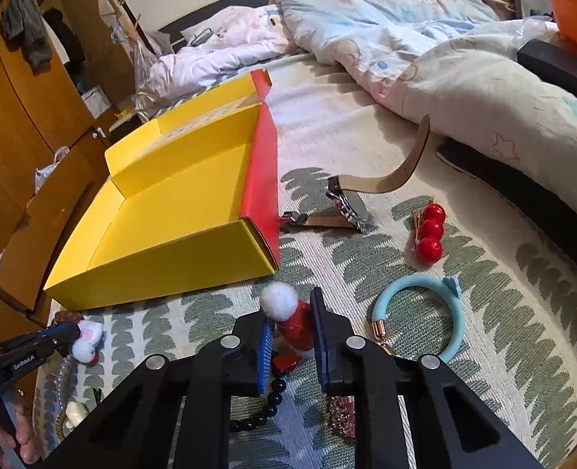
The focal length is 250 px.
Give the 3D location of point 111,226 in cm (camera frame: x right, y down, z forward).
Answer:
(-31.0, -1.4, 35.2)

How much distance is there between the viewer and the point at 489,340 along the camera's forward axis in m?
0.106

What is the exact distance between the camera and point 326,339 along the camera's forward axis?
0.258 feet

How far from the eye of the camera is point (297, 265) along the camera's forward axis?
183 mm

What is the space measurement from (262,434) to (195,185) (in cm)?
29.4

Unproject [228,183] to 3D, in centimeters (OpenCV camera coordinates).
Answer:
(-7.0, -5.9, 28.0)

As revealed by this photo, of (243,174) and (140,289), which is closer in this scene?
(140,289)

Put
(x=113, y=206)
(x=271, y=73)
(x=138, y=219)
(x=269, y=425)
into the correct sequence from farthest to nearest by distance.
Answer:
(x=271, y=73) > (x=113, y=206) > (x=138, y=219) > (x=269, y=425)

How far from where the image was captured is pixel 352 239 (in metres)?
0.184

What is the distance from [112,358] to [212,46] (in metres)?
1.099

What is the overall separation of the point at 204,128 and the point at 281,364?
0.335m

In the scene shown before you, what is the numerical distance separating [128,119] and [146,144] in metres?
1.138

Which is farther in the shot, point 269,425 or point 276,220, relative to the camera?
point 276,220

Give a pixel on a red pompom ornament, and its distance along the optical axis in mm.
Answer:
[292,329], 106 mm

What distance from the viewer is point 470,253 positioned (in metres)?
0.151

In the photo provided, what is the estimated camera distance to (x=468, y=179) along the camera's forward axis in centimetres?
20.2

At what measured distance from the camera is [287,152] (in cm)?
29.6

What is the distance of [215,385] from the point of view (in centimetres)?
5.6
